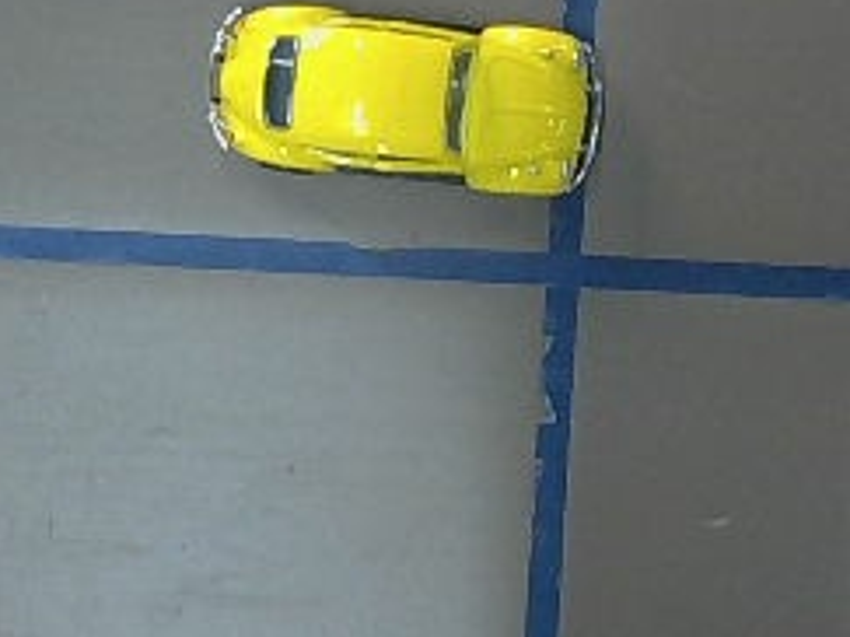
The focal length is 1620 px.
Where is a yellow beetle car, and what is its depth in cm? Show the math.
Position in the image: (316, 85)
Endpoints: (212, 79), (599, 117)
Apparent size = √((599 - 212)² + (117 - 79)²) = 389 px
Actual size ≈ 11.2 cm
Distance from the camera = focal length · actual size / apparent size = 1620 · 11.2 / 389 = 46.6 cm
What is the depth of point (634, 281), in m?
0.486
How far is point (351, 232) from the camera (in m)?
0.487
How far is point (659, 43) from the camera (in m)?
0.480
